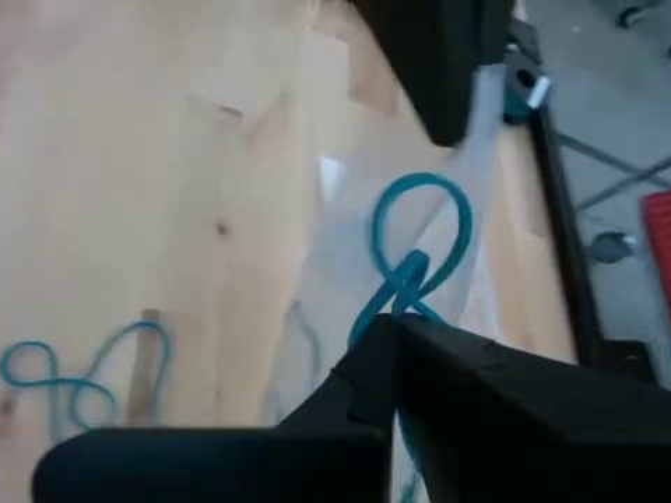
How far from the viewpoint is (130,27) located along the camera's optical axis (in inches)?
12.43

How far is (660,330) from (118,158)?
4.120 feet

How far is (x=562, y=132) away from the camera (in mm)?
1929

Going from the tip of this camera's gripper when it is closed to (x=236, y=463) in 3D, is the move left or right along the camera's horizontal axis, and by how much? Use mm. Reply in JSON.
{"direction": "left", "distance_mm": 21}

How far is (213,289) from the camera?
27.4 cm

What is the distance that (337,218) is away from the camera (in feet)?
1.094

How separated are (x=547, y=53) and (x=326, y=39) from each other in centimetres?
214.8

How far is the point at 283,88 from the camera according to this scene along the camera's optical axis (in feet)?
1.171

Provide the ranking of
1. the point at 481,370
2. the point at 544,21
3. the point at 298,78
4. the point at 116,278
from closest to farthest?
the point at 481,370 → the point at 116,278 → the point at 298,78 → the point at 544,21

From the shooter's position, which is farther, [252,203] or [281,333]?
[252,203]

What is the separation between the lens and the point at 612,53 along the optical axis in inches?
97.73

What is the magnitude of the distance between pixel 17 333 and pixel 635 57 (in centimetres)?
329.4

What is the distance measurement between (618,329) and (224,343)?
1698 millimetres

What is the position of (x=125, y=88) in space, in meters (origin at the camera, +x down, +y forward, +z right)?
(-0.106, 0.297, -0.137)

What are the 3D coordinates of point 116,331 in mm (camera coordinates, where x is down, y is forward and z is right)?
(43, 242, -116)

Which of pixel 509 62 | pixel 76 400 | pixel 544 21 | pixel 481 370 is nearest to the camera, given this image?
pixel 481 370

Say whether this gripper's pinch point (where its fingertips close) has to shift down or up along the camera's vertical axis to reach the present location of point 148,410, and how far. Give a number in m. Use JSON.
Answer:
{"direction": "down", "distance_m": 0.063}

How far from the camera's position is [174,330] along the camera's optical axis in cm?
25.5

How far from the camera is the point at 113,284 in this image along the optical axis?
0.823ft

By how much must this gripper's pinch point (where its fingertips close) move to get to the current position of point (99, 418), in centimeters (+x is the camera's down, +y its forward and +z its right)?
(6.3, 11.6, -13.0)

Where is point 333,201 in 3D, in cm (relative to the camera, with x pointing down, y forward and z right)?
(-3.7, 33.8, -0.1)

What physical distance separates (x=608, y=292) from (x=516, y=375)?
1.838m

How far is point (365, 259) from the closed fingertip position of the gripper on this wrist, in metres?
0.224

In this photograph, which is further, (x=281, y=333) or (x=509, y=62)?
(x=509, y=62)

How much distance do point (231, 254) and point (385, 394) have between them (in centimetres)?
23.3

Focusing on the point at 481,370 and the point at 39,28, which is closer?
the point at 481,370

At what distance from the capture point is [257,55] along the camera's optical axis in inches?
14.12
